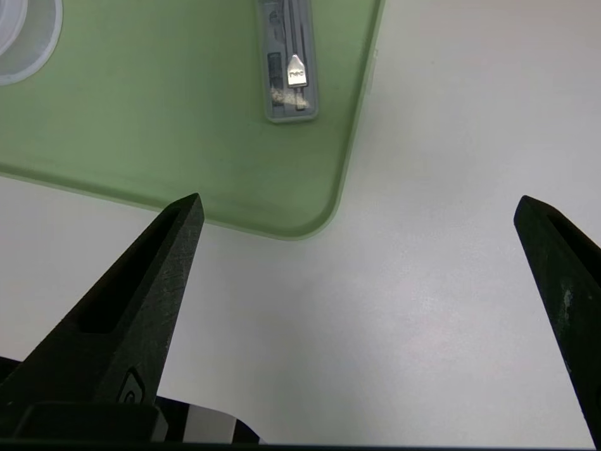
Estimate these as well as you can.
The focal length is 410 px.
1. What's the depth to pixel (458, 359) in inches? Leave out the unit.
11.5
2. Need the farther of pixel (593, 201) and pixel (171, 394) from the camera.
pixel (171, 394)
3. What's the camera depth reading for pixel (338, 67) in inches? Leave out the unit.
11.0
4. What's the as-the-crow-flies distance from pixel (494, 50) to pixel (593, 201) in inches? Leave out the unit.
4.9
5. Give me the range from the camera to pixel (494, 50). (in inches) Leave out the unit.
10.6
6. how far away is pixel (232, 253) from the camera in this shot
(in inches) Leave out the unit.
11.9
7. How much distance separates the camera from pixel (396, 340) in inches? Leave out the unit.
11.6
